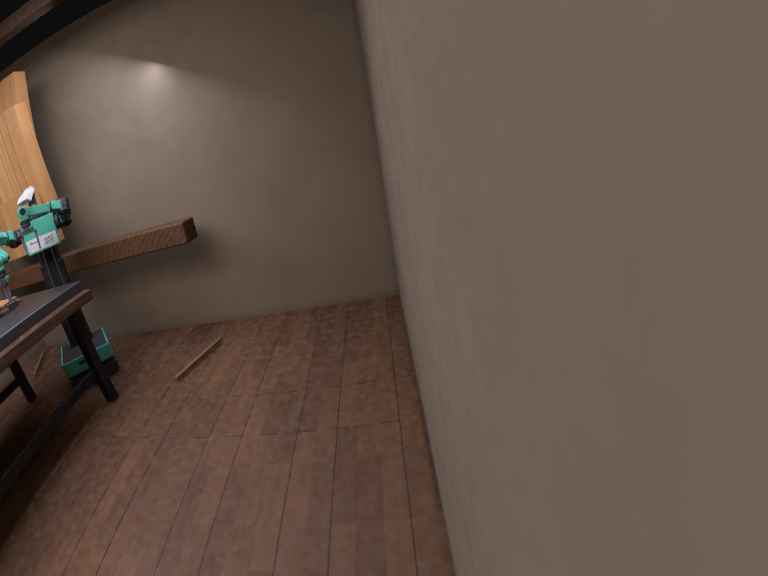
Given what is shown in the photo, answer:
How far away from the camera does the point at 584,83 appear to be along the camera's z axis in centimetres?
9.1

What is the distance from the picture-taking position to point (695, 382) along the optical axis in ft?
0.214

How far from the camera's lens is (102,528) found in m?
1.055

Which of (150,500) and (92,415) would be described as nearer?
(150,500)

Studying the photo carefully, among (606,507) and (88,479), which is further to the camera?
(88,479)

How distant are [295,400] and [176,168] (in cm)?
181.6

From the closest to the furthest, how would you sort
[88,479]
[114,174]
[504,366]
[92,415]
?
1. [504,366]
2. [88,479]
3. [92,415]
4. [114,174]

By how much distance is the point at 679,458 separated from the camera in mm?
70

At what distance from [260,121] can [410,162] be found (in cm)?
207.6

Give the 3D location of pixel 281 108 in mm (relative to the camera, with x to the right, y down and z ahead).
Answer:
(-666, -1166, 2261)

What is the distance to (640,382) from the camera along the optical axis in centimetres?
8.9

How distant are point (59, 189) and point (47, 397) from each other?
1.658m

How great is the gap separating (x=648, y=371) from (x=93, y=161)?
332.3 cm

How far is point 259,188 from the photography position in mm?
2455

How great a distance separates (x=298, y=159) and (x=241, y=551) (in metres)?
2.210

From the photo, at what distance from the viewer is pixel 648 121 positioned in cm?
6.9

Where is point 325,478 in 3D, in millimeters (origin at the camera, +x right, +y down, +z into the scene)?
(-220, 718, 1322)

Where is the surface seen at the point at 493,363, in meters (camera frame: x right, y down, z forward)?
(0.078, 0.054, 0.265)

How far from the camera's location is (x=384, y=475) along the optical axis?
130.5cm

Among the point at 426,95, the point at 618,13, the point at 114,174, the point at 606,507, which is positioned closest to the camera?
the point at 618,13

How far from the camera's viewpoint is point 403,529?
107.3 cm

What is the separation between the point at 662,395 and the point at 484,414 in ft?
0.832

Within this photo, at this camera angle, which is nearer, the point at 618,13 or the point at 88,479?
the point at 618,13
